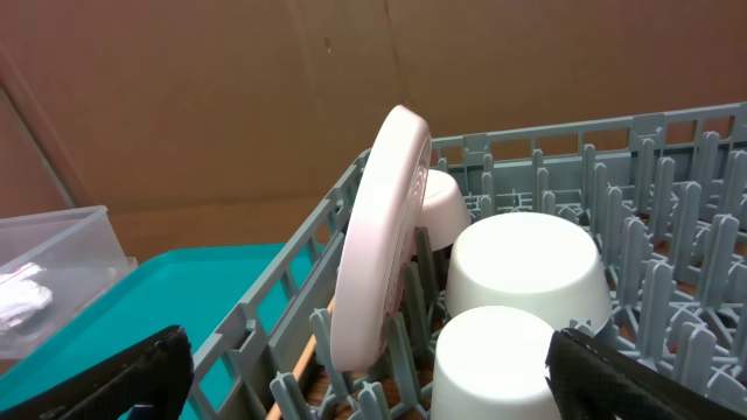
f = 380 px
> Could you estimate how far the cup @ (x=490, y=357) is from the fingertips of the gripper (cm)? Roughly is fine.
It's 9 centimetres.
